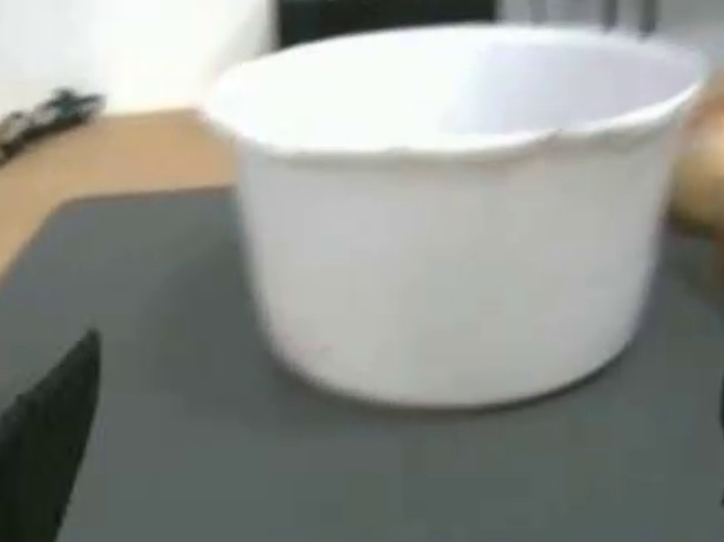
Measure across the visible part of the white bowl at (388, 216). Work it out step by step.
True size ≈ 18.4 cm
Edges: (240, 216), (661, 216)
Size in the image = 661 − 240 = 421 px
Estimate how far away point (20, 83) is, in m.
0.878
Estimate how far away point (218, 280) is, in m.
0.500
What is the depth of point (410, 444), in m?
0.349
